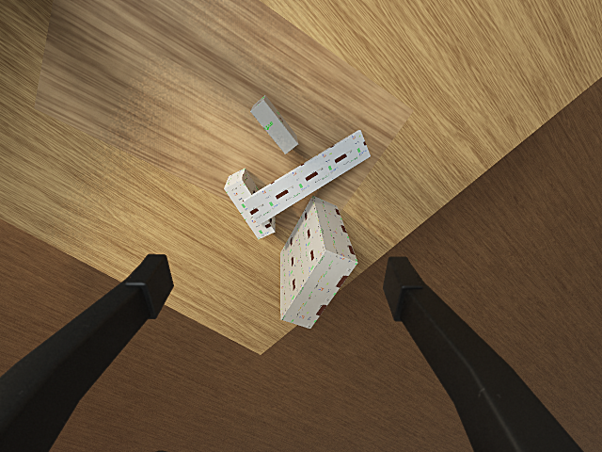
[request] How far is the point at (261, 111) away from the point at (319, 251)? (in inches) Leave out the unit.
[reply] 8.5
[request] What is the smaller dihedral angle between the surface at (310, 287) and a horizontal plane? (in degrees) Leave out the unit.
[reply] 0
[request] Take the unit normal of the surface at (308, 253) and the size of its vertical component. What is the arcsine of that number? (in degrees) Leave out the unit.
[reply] 0
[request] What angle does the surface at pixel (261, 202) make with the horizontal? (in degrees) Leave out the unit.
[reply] 16
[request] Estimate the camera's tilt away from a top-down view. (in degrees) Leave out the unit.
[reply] 30
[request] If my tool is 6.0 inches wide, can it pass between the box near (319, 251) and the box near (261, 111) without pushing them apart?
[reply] no
